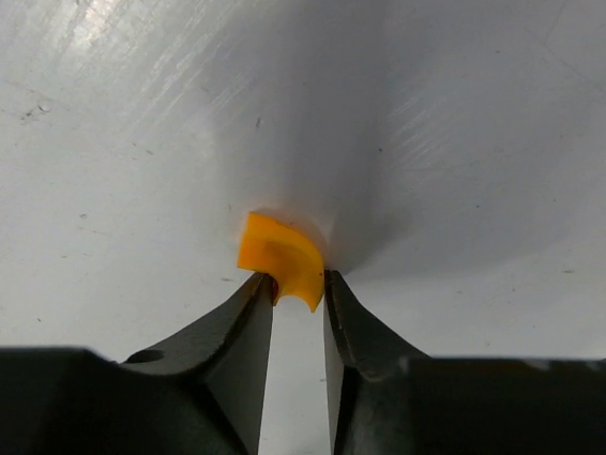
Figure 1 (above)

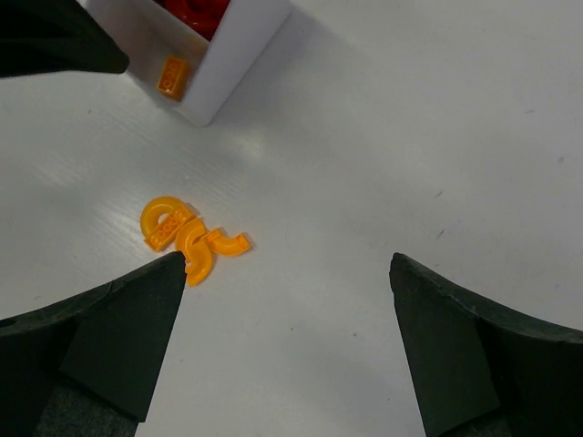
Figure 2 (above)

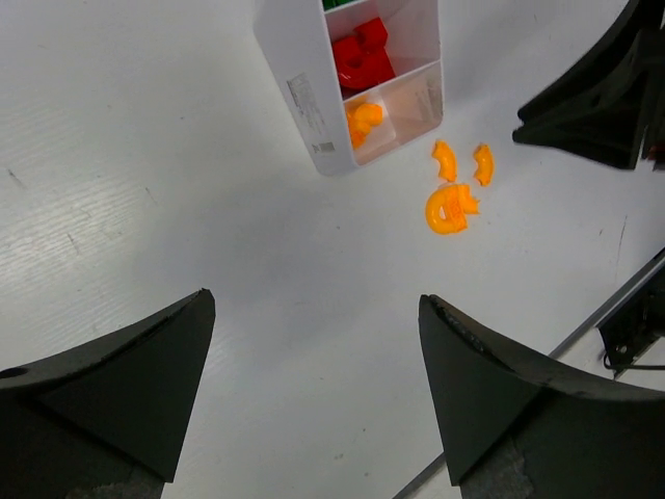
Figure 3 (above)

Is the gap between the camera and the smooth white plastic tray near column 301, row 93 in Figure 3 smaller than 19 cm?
Nope.
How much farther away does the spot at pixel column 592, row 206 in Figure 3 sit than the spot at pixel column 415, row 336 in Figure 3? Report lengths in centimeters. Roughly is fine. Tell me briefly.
About 10 cm.
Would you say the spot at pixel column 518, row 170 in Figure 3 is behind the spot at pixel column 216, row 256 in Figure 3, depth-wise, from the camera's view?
Yep.
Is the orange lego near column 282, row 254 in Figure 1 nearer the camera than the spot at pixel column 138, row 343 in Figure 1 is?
Yep.
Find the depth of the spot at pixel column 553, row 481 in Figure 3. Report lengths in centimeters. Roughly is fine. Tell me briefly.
It's 6 cm away.
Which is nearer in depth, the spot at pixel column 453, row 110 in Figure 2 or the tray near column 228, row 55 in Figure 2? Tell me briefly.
The tray near column 228, row 55 in Figure 2 sits closer.
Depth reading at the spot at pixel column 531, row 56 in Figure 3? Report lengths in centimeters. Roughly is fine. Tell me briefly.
Somewhere near 46 cm.
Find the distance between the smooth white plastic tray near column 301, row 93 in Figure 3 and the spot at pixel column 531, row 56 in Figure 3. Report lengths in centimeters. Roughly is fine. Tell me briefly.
Just about 31 cm.
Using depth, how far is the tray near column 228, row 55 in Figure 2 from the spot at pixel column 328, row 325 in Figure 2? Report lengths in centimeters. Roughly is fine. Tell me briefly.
roughly 24 cm
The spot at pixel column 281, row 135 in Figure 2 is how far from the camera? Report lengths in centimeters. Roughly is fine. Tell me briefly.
Its depth is about 33 cm.
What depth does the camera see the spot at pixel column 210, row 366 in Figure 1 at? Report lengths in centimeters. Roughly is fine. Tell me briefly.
Roughly 7 cm.
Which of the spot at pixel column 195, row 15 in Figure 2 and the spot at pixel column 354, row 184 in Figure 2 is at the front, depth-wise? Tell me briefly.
The closer one is the spot at pixel column 195, row 15 in Figure 2.
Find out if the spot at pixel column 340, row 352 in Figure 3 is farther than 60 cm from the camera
Nope.
